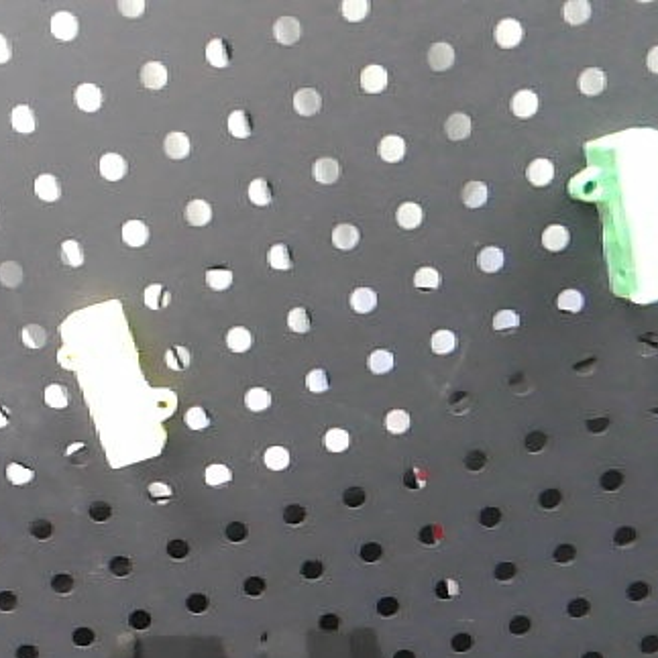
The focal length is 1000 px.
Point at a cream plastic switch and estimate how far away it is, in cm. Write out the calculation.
Pixel: (117, 384)
Opposite edges: (84, 309), (155, 457)
Size in pixels = sqrt((155 - 84)**2 + (457 - 309)**2) = 164 px
Actual size ~ 3.8 cm
Depth = focal length * actual size / size in pixels = 1000 * 3.8 / 164 = 23.2 cm
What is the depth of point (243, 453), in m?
0.251
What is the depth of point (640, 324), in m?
0.245
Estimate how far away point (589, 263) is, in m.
0.241
